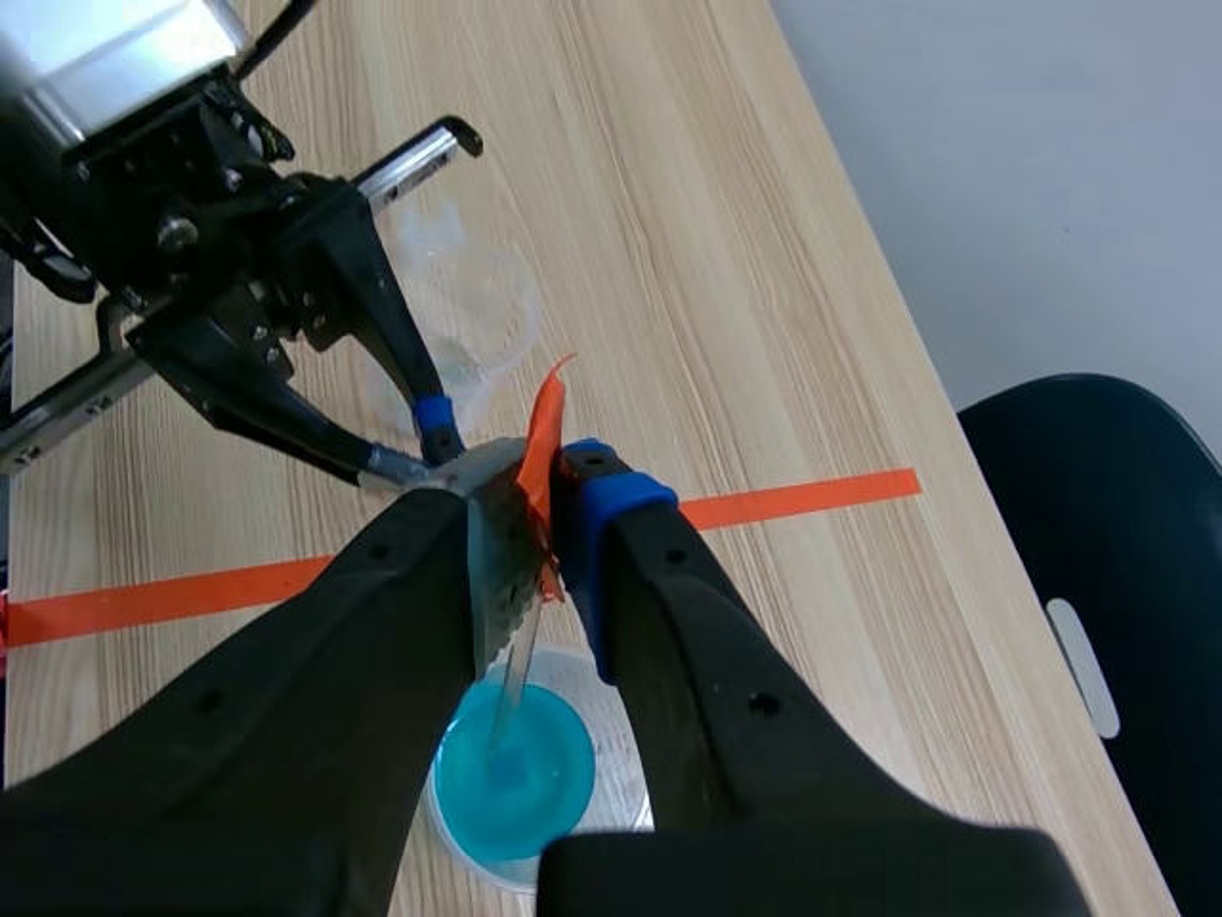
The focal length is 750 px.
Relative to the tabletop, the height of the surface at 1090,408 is 4.1 cm.
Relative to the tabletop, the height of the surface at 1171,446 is 6.5 cm.
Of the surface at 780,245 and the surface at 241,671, the surface at 241,671 is higher.
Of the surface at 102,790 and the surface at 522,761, the surface at 522,761 is lower.
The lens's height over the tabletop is 40.6 cm.
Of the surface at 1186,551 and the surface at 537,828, the surface at 537,828 is lower.
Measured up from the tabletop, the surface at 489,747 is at 1.7 cm.
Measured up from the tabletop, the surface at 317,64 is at 0.0 cm.
